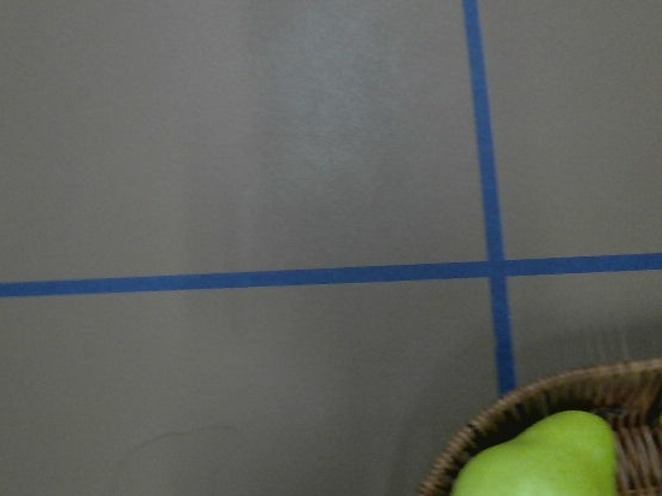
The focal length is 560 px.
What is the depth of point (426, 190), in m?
0.356
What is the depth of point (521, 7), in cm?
38.1
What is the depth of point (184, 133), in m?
0.386
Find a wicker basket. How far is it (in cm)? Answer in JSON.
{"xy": [622, 391], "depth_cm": 28.6}
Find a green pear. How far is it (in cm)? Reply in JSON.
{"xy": [548, 478], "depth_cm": 24.1}
